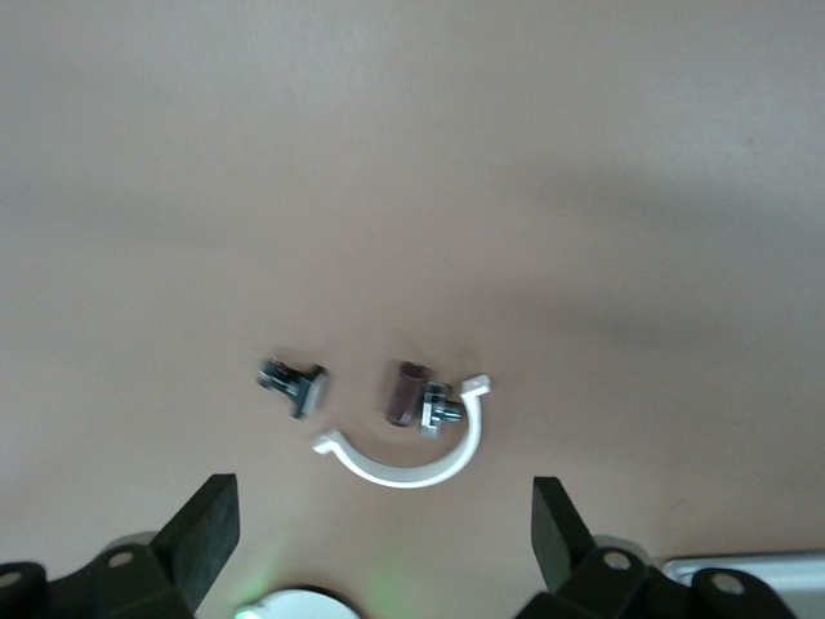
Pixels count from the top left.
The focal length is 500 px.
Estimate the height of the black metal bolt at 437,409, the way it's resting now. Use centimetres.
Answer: 1.6 centimeters.
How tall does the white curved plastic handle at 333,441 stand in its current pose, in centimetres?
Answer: 2.1 centimeters.
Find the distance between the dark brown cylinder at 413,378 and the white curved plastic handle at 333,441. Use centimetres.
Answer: 11.9 centimeters.
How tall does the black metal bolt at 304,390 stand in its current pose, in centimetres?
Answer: 2.9 centimeters.
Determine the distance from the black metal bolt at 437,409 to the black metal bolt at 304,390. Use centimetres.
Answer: 13.5 centimeters.
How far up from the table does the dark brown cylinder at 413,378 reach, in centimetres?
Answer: 2.5 centimeters.
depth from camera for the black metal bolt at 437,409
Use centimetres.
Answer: 50.9 centimeters.
